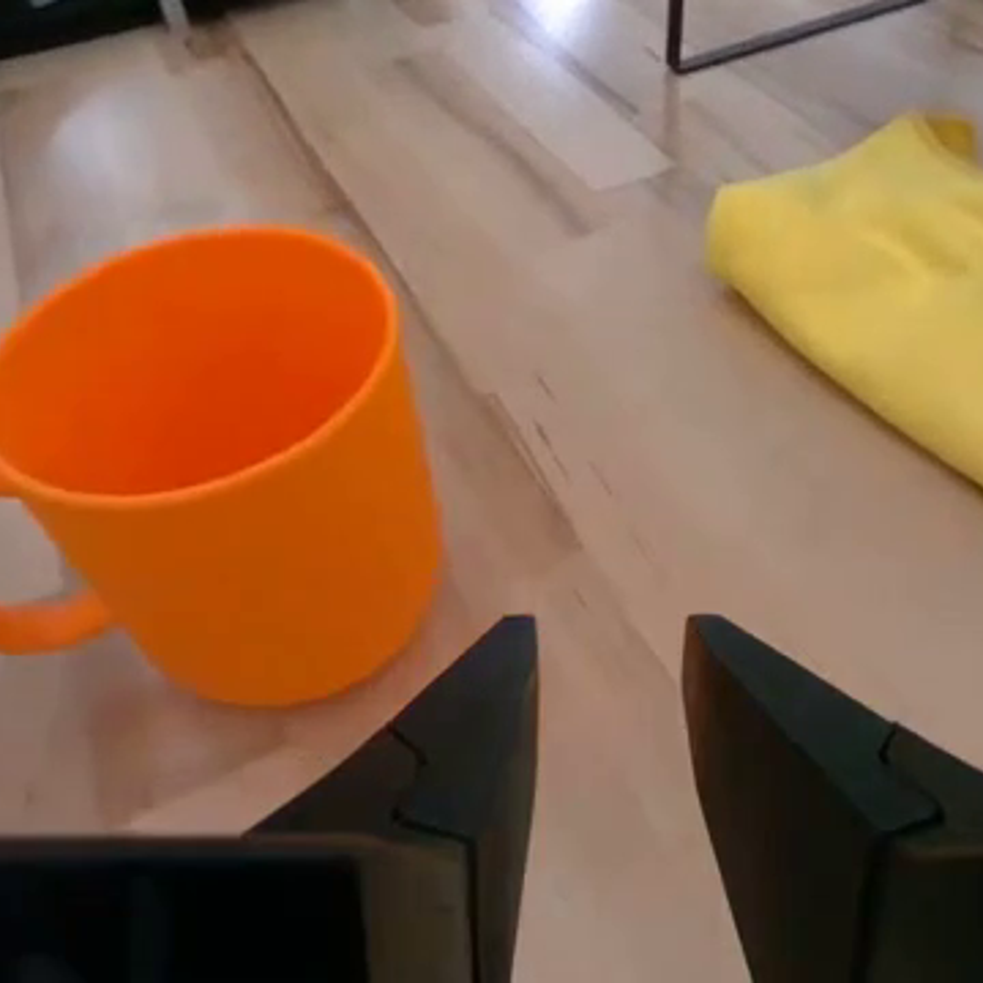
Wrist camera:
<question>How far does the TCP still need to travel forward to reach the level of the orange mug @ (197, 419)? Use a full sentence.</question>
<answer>For the fingertips to be even with the orange mug @ (197, 419), the arm must advance 123 mm.</answer>
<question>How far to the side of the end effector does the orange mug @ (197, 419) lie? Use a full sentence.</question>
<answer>The side offset from the fingertips to the orange mug @ (197, 419) works out to 98 mm left.</answer>
